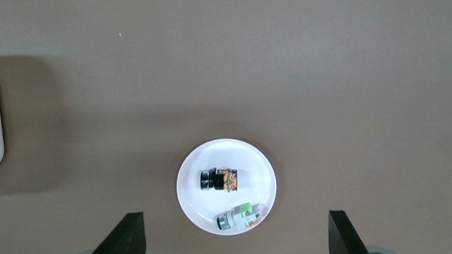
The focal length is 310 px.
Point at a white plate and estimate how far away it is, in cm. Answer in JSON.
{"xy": [202, 205], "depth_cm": 58.5}
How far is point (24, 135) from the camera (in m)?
0.575
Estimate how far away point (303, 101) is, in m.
0.577
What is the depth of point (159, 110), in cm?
57.5
